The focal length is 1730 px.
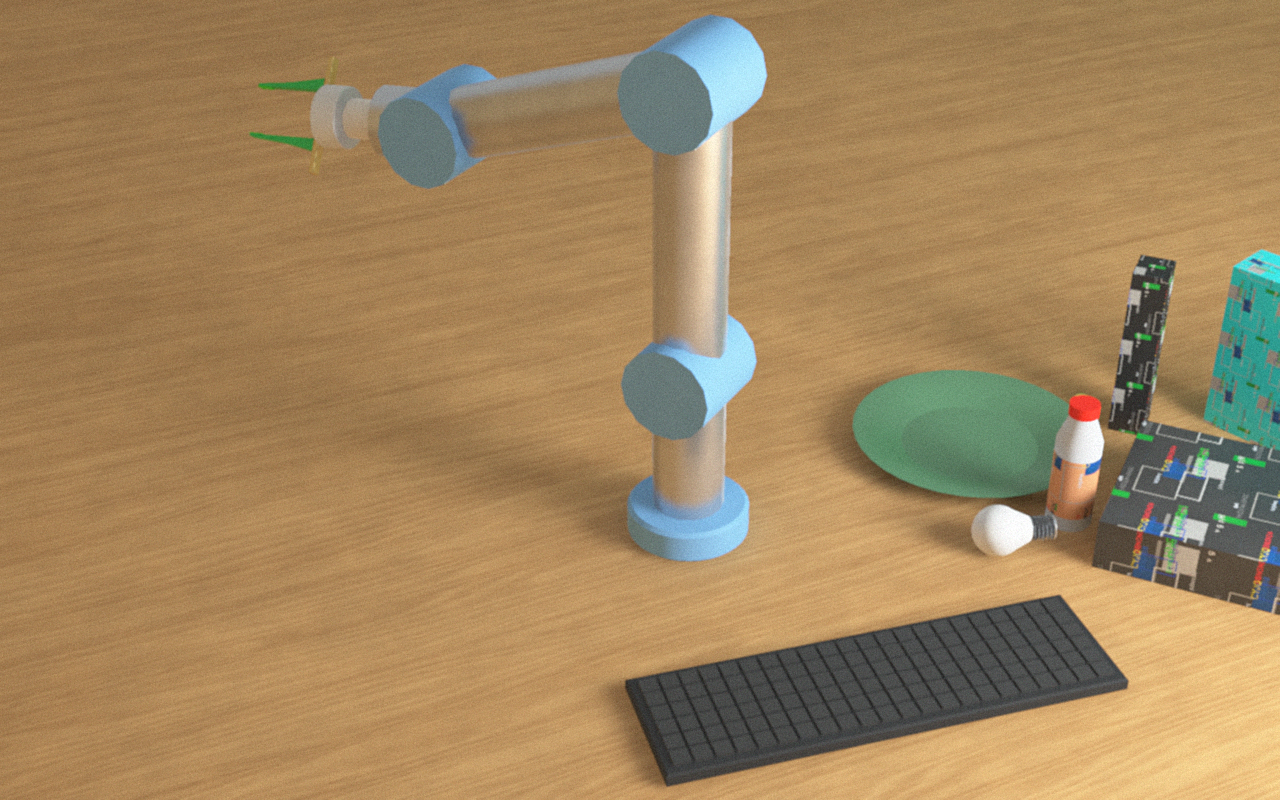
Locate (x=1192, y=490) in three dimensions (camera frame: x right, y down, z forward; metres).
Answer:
(0.552, 0.090, 1.729)

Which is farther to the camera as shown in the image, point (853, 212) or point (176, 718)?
point (853, 212)

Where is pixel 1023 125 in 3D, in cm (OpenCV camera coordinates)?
(59.0, -42.2, 266.4)

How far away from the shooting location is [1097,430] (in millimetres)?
1718

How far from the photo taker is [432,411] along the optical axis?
197.4cm

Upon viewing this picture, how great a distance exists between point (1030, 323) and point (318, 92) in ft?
3.017

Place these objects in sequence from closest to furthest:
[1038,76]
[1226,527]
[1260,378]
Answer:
[1226,527] < [1260,378] < [1038,76]

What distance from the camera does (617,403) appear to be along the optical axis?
78.18 inches

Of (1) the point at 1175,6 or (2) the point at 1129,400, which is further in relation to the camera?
(1) the point at 1175,6

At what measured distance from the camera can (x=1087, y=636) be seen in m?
1.606

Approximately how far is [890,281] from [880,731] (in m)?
0.862

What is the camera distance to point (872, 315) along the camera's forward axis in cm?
215.7

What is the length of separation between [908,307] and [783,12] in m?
1.104

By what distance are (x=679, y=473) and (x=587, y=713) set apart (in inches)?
10.83

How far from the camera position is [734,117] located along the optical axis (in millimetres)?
1528

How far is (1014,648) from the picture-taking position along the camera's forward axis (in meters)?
1.590

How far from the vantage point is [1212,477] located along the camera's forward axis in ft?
5.736

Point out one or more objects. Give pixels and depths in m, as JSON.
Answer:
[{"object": "plate", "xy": [962, 432], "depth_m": 1.921}, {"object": "bulb", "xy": [1009, 529], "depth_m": 1.704}]
